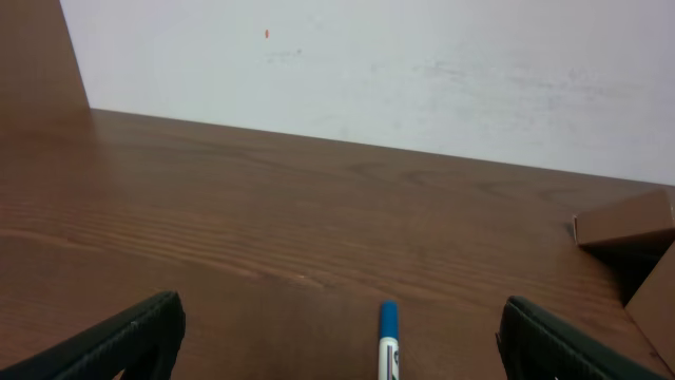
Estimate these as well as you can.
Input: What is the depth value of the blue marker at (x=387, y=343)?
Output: I'd say 25.8 centimetres.
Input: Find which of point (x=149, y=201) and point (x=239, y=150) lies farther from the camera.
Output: Point (x=239, y=150), I'd say.
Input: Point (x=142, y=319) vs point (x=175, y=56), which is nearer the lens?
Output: Point (x=142, y=319), I think.
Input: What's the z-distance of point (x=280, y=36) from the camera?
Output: That's 54.6 centimetres.
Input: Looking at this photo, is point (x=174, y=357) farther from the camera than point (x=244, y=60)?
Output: No
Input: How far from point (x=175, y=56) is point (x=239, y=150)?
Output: Approximately 20.6 centimetres.
